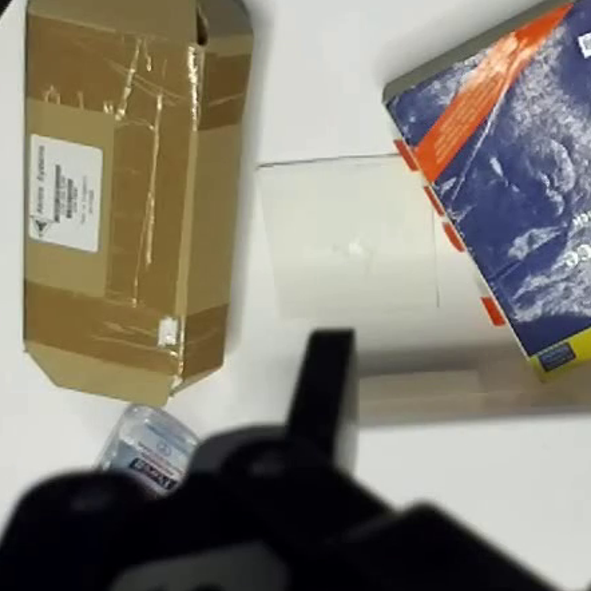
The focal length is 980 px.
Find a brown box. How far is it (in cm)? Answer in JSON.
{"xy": [135, 35], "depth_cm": 61.6}
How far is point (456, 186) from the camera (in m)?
0.676
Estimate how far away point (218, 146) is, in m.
0.671
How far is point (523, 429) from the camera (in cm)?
65.7
